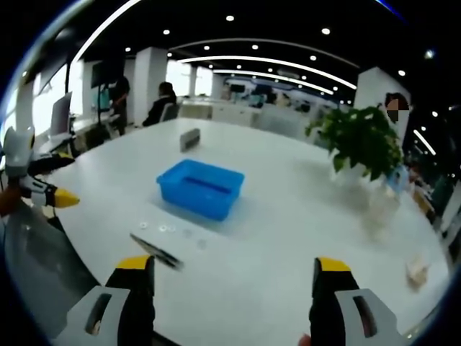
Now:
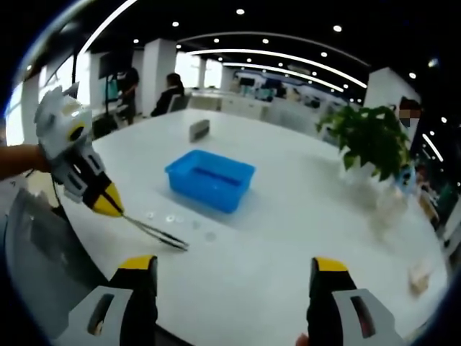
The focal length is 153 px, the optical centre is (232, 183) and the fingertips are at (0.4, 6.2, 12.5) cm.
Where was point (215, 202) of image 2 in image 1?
[206, 211]
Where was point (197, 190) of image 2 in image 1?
[188, 199]
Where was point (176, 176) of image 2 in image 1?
[168, 186]
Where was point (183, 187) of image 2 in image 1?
[174, 197]
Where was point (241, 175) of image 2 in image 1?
[232, 183]
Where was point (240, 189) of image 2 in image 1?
[230, 196]
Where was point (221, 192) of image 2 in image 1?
[212, 200]
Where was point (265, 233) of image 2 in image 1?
[257, 239]
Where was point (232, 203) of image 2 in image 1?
[223, 211]
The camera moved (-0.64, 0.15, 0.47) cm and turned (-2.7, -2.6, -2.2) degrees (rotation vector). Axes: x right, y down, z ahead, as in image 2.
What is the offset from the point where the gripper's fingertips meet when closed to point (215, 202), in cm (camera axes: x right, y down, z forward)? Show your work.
In image 1: (206, 211)
Lens distortion: small
Without the rotation = (206, 211) rotated by (2.7, 2.6, 2.2) degrees = (212, 203)
Parallax in x = 212 - 215 = -3 px, too small to triangulate
Estimated depth ≈ 29.8 cm
Right of the camera ≈ -3.5 cm
Down from the camera ≈ 3.9 cm
From the fingertips = (right, down, depth) - fingertips = (-3.5, 3.9, 29.8) - (0.4, 6.2, 12.5) = (-3.9, -2.3, 17.3) cm
Between the fingers? no
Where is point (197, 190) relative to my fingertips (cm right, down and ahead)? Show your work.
In image 1: (188, 199)
Lens distortion: small
Without the rotation = (188, 199) rotated by (2.7, 2.6, 2.2) degrees = (195, 190)
Parallax in x = 195 - 197 = -2 px, too small to triangulate
Estimated depth ≈ 29.7 cm
Right of the camera ≈ -7.0 cm
Down from the camera ≈ 1.5 cm
From the fingertips = (right, down, depth) - fingertips = (-7.0, 1.5, 29.7) - (0.4, 6.2, 12.5) = (-7.4, -4.7, 17.2) cm
Between the fingers? no
